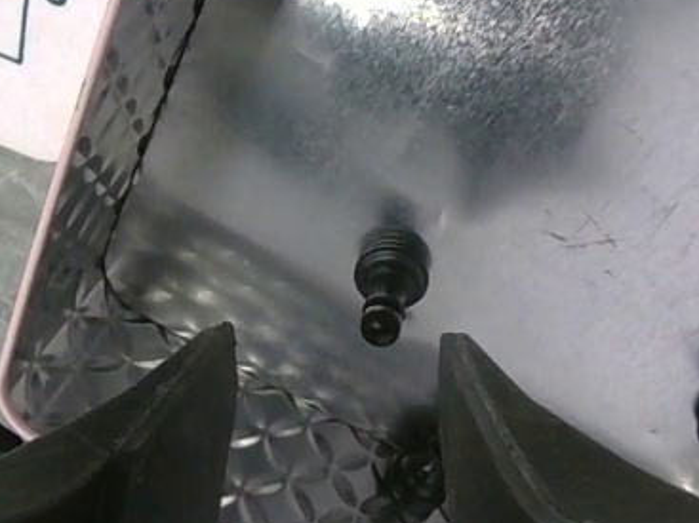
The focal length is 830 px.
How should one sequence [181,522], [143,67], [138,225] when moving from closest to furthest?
[181,522] < [143,67] < [138,225]

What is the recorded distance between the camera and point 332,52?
0.513ft

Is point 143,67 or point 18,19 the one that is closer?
point 143,67

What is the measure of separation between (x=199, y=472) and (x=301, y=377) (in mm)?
97

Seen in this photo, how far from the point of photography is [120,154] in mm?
160

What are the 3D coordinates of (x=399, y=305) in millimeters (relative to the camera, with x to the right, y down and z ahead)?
(10, 9, 165)

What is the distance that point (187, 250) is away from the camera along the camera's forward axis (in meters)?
0.189

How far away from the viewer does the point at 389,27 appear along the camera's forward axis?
0.151m

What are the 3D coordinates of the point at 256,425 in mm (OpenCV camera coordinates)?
(-22, 38, 195)

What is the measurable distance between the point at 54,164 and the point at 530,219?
0.106 meters

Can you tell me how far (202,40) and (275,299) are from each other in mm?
62

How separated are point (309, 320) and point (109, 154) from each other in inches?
2.56

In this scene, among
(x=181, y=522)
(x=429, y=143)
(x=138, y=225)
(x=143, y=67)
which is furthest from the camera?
(x=138, y=225)

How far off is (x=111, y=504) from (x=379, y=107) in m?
0.104

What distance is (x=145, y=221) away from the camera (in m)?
0.187

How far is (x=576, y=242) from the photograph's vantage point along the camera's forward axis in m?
0.168

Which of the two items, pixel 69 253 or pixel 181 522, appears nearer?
pixel 181 522

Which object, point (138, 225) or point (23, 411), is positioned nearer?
point (23, 411)

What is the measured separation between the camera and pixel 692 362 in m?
0.178

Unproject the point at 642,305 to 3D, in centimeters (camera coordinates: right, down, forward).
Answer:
(6.2, 0.9, 17.3)

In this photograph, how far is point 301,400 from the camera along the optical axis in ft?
0.675

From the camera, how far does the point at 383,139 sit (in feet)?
0.538

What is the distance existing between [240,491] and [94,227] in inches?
2.53
